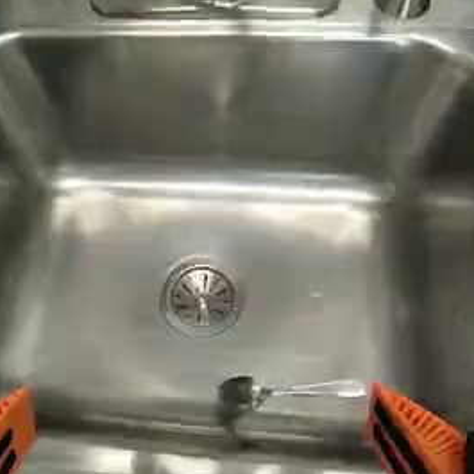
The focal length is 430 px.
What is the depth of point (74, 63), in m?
0.481
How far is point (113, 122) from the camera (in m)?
0.551
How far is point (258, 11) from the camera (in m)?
0.431
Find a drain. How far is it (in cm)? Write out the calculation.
Pixel: (203, 301)
Endpoints: (170, 272), (226, 328)
Size in pixels = √((226 - 170)² + (328 - 272)²) = 79 px
Real size ≈ 10.7 cm
Distance from the camera = focal length × real size / size in pixels = 430 × 10.7 / 79 = 58.2 cm
